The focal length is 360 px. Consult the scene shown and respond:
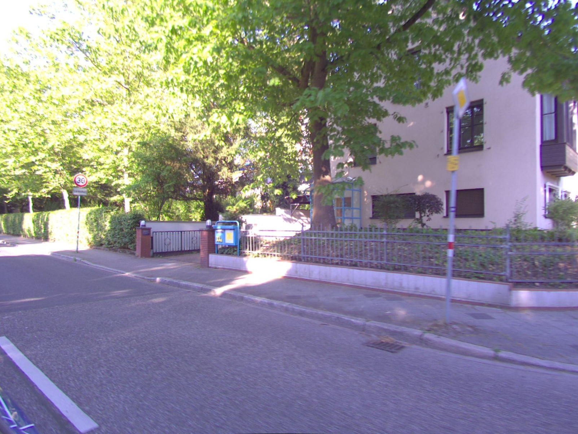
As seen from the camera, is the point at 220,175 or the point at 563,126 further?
the point at 220,175

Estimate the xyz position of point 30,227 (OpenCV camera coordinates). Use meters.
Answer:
(-19.54, 0.78, 26.86)

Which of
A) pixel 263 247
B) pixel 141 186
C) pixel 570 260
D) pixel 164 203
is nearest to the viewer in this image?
pixel 570 260

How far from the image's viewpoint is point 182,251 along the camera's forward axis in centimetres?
1585

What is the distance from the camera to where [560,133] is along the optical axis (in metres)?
12.1

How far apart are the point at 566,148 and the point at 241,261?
36.5 feet

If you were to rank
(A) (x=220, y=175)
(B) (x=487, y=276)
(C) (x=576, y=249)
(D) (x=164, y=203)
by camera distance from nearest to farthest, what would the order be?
(B) (x=487, y=276), (C) (x=576, y=249), (D) (x=164, y=203), (A) (x=220, y=175)

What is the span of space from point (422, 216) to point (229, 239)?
8.42 metres

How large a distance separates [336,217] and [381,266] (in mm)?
3835

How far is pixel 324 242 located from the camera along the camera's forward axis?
988 centimetres

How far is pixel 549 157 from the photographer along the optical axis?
12239 mm

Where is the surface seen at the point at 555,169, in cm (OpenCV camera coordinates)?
(939, -164, 1286)

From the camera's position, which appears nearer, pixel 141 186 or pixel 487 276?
pixel 487 276

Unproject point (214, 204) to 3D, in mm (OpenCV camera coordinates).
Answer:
(-4276, -667, 20437)

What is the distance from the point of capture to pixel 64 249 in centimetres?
1804

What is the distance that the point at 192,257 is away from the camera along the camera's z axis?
1452 centimetres

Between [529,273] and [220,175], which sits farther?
[220,175]

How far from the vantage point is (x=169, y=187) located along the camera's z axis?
16118mm

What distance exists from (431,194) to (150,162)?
12.8 m

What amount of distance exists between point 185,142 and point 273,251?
9.27 meters

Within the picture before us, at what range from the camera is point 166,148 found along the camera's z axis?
15.5 m

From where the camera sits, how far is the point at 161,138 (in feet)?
50.5

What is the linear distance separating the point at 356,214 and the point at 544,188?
7.32 meters
